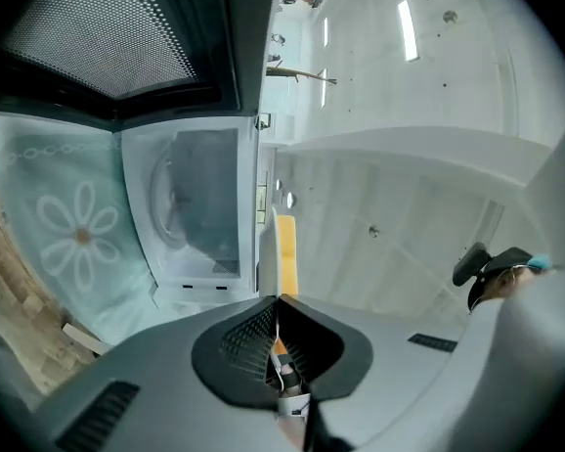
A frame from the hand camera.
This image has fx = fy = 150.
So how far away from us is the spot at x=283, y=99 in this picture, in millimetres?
The depth is 3807 mm.
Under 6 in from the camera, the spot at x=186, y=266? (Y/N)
N
